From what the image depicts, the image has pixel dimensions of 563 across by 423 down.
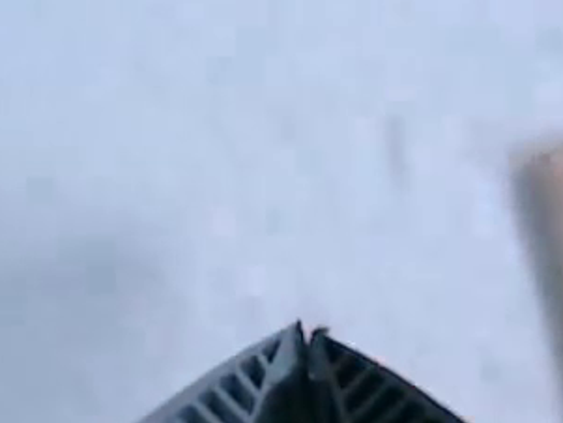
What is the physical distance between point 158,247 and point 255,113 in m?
0.032

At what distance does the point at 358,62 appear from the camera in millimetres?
167

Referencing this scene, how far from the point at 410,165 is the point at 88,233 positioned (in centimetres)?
6.4

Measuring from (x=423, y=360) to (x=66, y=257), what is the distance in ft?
0.237

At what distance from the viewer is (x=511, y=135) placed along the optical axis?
16.6cm

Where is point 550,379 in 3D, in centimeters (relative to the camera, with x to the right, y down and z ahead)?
(5.3, 3.3, 16.2)

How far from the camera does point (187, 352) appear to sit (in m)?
0.166

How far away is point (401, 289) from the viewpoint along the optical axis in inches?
6.51

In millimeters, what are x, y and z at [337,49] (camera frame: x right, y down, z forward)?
(11, -32, 167)

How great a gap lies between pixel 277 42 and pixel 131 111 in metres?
0.032

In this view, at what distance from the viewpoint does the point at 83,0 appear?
0.169 m

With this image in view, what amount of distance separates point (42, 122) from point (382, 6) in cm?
7.0

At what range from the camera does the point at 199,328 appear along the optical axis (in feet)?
0.546

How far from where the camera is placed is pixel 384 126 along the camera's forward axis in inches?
6.56

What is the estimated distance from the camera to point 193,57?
16.8 cm

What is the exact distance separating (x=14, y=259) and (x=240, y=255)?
0.141 ft

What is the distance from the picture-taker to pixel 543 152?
165 millimetres

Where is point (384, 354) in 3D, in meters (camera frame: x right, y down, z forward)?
(0.020, 0.028, 0.166)
